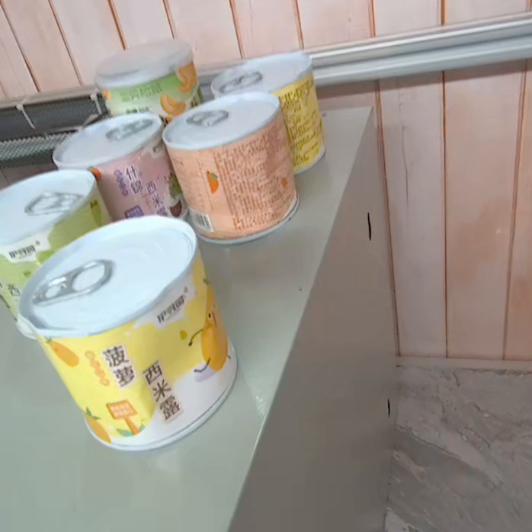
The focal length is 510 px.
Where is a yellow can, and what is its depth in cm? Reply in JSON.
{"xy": [139, 340], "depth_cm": 18.6}
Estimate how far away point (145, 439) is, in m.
0.21
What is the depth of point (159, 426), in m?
0.21
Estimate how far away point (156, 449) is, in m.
0.21
